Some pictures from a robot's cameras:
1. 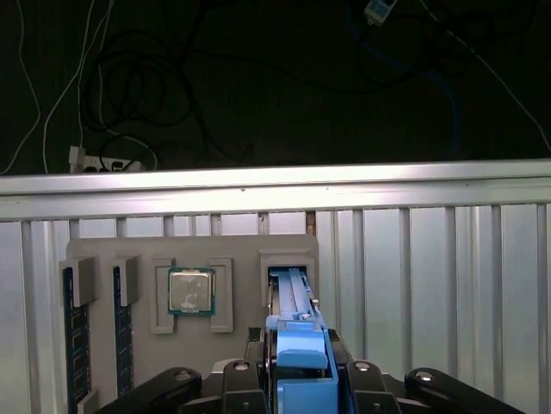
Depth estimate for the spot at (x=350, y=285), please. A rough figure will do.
roughly 11 inches

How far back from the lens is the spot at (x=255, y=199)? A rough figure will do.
roughly 11 inches

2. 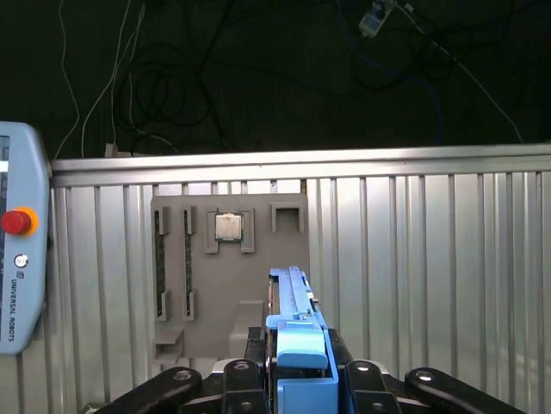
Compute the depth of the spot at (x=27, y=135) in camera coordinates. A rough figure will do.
roughly 17 inches

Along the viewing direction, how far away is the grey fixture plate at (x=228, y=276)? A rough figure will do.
roughly 18 inches

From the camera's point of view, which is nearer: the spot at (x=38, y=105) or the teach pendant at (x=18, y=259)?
the teach pendant at (x=18, y=259)

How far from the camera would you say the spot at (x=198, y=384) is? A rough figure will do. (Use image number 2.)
roughly 4 inches

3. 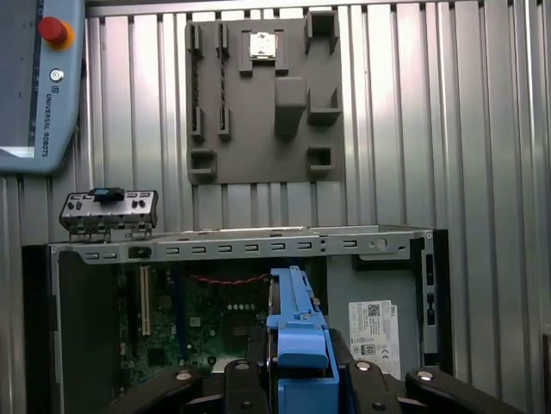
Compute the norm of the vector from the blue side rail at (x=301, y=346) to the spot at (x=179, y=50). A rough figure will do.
roughly 18 inches

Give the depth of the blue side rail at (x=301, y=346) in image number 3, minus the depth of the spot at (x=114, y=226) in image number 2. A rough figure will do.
-14 inches

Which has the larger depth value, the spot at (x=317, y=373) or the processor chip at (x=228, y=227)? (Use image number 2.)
the processor chip at (x=228, y=227)

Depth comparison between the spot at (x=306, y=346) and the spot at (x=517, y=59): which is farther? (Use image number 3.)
the spot at (x=517, y=59)

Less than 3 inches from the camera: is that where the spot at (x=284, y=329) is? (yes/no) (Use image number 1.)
no

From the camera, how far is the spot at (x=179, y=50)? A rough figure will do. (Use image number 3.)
roughly 18 inches

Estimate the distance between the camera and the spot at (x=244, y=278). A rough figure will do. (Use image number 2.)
roughly 18 inches

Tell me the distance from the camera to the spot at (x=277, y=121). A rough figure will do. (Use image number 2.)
roughly 51 inches

